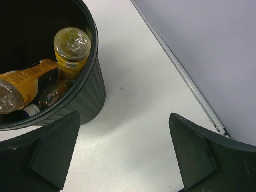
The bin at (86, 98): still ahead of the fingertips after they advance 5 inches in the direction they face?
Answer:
nope
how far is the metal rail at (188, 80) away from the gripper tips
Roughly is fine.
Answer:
about 15 inches
